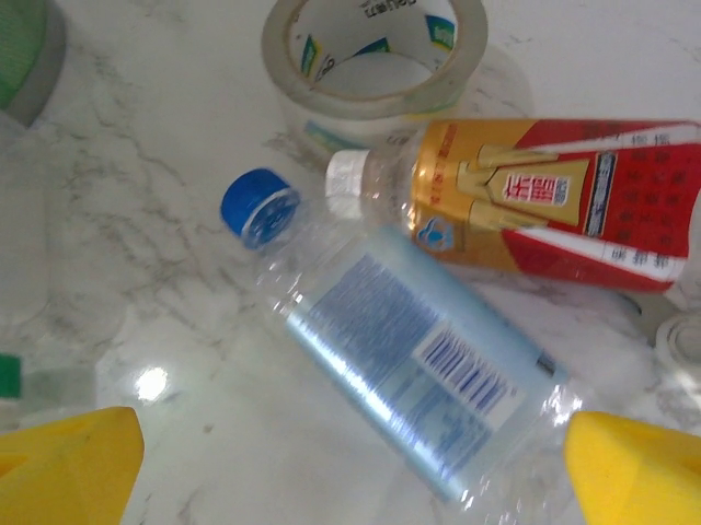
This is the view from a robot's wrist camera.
- How far are the pincers' tips from the red-labelled bottle at pixel 548,209?
- 97 mm.
